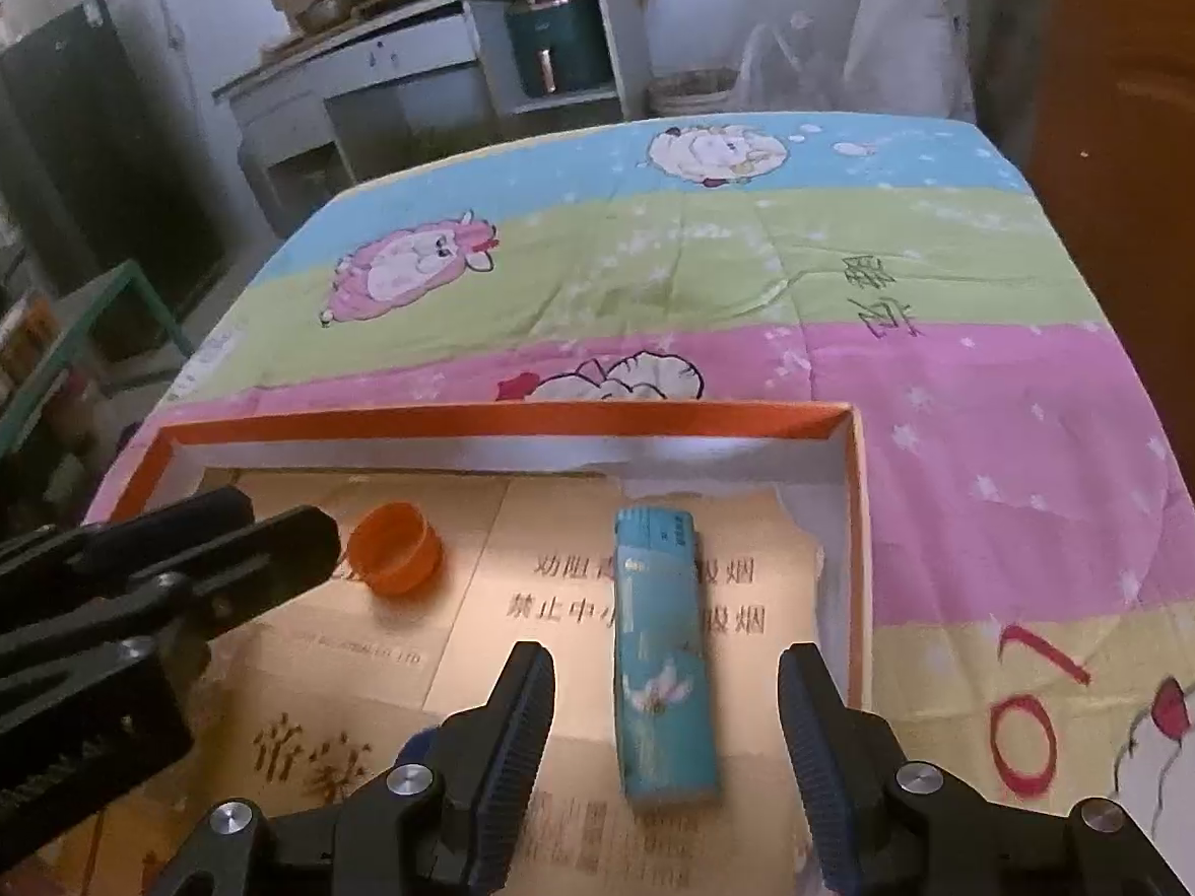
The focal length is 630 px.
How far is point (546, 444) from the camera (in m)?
0.193
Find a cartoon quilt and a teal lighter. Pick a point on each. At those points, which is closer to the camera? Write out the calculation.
Cartoon quilt: at (882, 266), depth ≈ 25.5 cm
Teal lighter: at (662, 687), depth ≈ 14.1 cm
Depths: 14.1 < 25.5
Closer: teal lighter
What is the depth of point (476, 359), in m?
0.253
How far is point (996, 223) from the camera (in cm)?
27.1
